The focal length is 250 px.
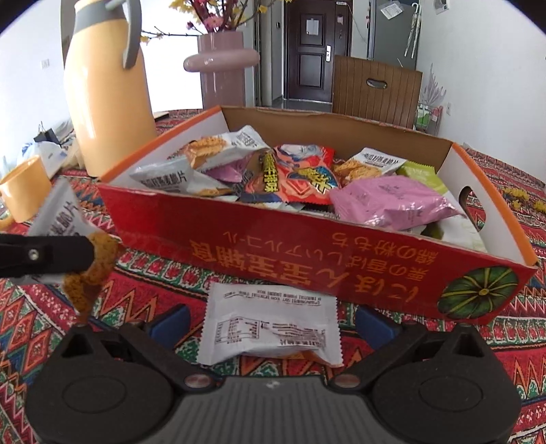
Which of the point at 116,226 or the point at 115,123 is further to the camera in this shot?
the point at 115,123

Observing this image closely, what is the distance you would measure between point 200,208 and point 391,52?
3.078 m

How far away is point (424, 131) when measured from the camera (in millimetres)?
1590

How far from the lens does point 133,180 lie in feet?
0.633

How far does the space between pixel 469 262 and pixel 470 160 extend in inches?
7.03

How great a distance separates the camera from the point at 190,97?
2.128 meters

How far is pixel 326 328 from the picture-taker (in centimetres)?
14.5

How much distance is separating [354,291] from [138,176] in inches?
7.25

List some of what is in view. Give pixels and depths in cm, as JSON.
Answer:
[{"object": "yellow jug", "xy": [106, 96], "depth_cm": 24.9}]

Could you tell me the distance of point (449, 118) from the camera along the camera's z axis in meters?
1.268

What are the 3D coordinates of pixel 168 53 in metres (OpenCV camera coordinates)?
(-0.953, -1.743, 1.653)

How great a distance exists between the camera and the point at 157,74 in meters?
1.705

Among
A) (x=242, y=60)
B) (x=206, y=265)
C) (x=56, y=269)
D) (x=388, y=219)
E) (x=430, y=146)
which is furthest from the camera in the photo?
(x=242, y=60)

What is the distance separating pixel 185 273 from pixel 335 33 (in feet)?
15.870

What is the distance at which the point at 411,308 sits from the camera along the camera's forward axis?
0.149m

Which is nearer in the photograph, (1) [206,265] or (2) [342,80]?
(1) [206,265]

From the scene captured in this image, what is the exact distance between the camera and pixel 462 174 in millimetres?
220

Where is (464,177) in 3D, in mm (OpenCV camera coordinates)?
(210, -76, 213)
